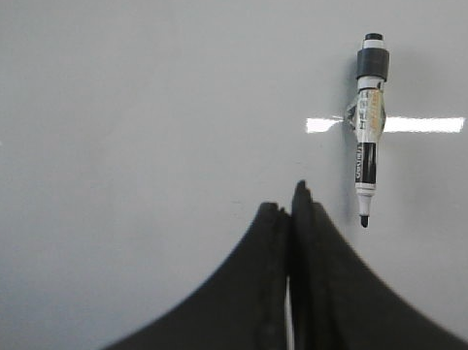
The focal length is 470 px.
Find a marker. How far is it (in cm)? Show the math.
Position in the image: (366, 112)
Endpoints: (360, 216), (371, 33)
Apparent size = √((371 − 360)² + (216 − 33)²) = 183 px
Actual size ≈ 13.3 cm
Distance = focal length × actual size ÷ apparent size = 470 × 13.3 ÷ 183 = 34.2 cm
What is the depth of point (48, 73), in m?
0.358
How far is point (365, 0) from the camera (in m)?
0.374
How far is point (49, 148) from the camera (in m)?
0.352
